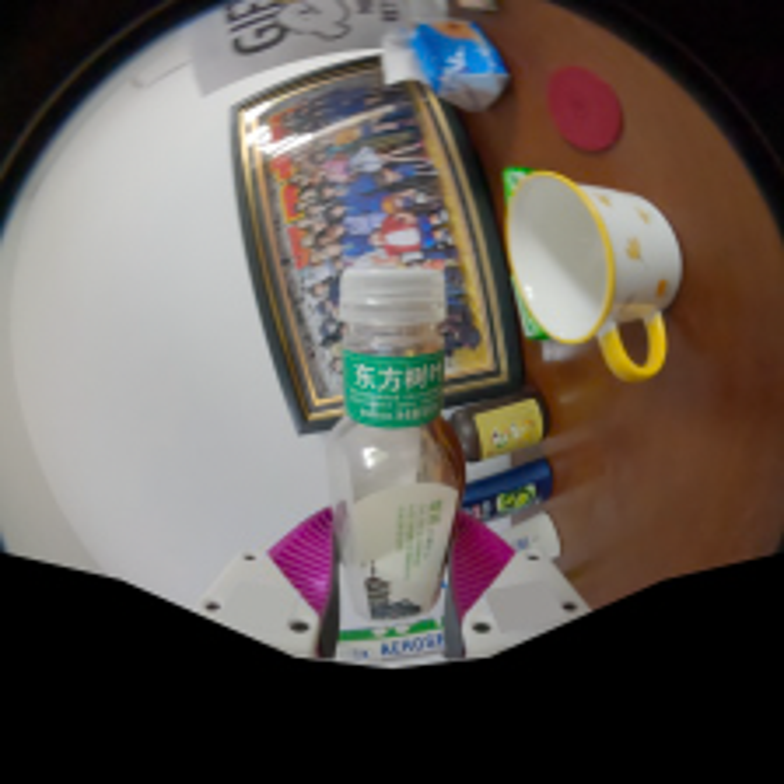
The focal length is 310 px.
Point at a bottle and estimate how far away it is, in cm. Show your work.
Pixel: (512, 421)
Edge pixels: (492, 399), (509, 453)
Size in the image = √((509 - 492)² + (453 - 399)²) = 57 px
Real size ≈ 7.0 cm
Distance from the camera = focal length × real size / size in the image = 310 × 7.0 / 57 = 38.1 cm
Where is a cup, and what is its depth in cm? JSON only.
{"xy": [575, 236], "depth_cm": 14.0}
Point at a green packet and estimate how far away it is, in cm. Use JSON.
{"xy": [509, 180], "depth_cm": 23.8}
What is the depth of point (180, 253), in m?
0.411
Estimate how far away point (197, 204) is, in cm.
38.6
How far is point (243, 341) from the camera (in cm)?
46.5
